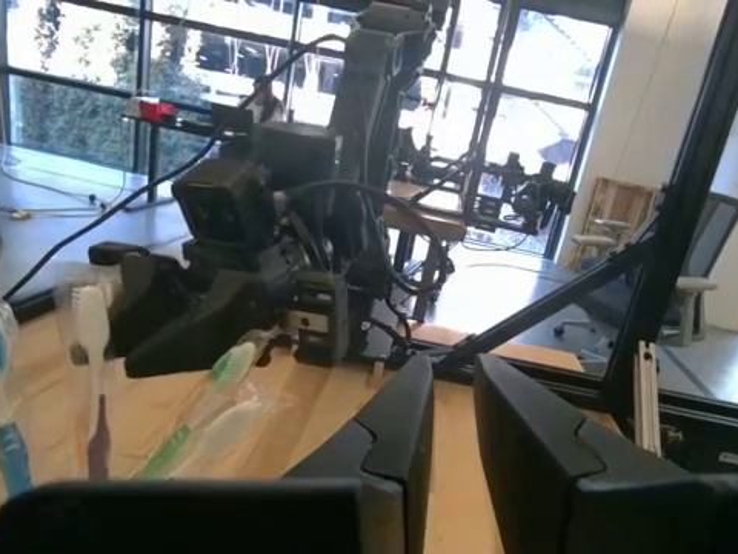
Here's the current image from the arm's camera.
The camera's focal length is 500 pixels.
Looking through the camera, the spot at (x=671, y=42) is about 3783mm away.
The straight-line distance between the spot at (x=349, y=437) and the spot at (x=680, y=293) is 2576mm.
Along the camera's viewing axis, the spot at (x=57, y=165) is 4688mm out.
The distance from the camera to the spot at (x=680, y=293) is 2193mm.
